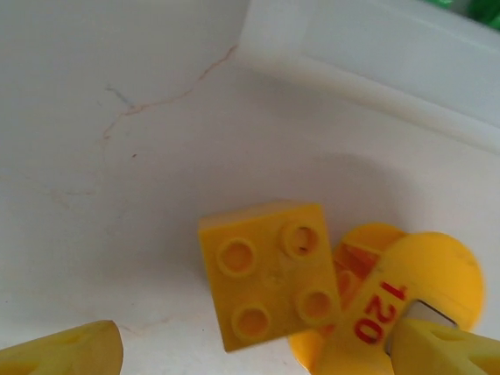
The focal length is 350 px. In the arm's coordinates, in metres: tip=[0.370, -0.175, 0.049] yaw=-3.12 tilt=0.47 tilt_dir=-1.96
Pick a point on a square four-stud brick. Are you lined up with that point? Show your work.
Square four-stud brick: at (266, 272)
Where the gripper would land: (255, 338)
Error right in the picture ~ 0.001 m
Error up in the picture ~ 0.019 m
Picture right, in the arm's axes = (cos(yaw), sin(yaw)) = (cos(-3.12), sin(-3.12)) = (-1.000, -0.022)
Picture up, in the arm's axes = (-sin(yaw), cos(yaw)) = (0.022, -1.000)
Move = error right * picture right + error up * picture up = 0.001 * (-1.000, -0.022) + 0.019 * (0.022, -1.000) = (-0.001, -0.019) m
Goal = tip + move = (0.370, -0.175) + (-0.001, -0.019) = (0.369, -0.194) m
Distance to move = sqrt((-0.001)**2 + (-0.019)**2) = 0.019 m
Lined up (within 0.02 m)? 0.019 < 0.02, so yes
